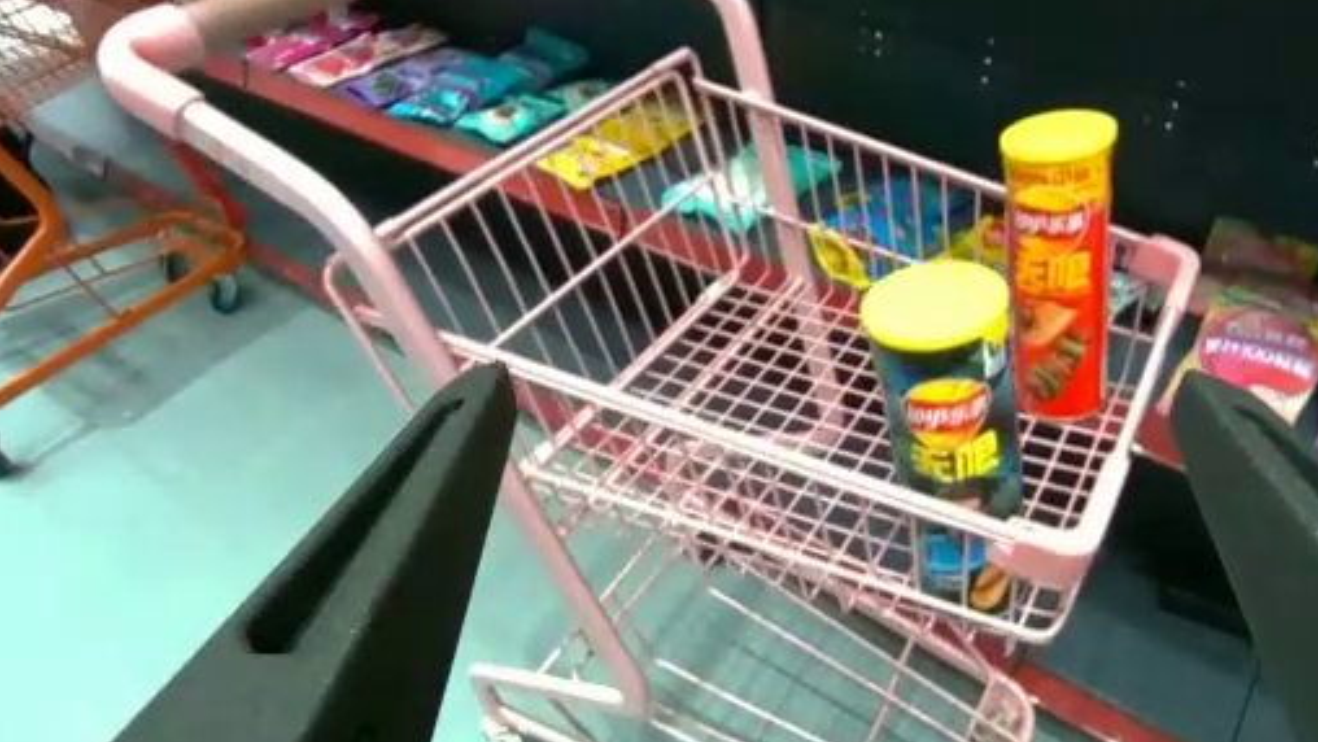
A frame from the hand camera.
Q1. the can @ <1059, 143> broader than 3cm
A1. Yes.

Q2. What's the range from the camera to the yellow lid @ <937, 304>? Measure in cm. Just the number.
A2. 39.2

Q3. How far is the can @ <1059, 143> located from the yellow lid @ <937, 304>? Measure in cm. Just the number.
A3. 18.4

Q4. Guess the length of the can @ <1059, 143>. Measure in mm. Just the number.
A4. 206

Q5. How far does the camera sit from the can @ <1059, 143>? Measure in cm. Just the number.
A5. 50.5

